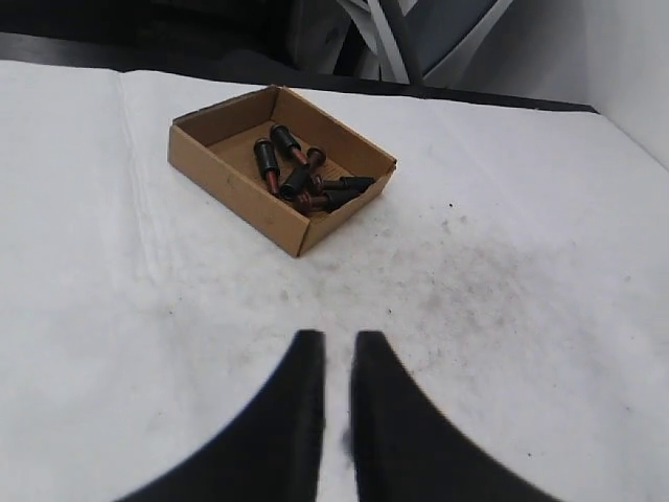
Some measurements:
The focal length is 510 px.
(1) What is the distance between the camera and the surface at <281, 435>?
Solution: 74 millimeters.
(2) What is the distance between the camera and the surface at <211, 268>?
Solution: 377 millimeters.
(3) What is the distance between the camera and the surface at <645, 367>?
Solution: 445 millimeters.
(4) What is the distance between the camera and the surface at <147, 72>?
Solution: 539 millimeters.
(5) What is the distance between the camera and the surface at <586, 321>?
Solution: 467 millimeters.
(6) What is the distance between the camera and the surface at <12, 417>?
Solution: 266 millimeters.
